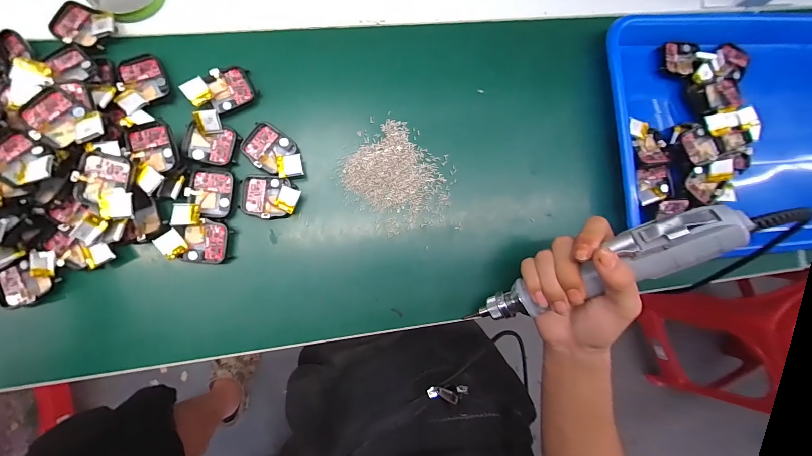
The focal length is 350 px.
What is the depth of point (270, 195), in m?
0.31
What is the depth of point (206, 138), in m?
0.30
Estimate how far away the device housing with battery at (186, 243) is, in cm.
30.1
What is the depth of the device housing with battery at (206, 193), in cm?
30.5
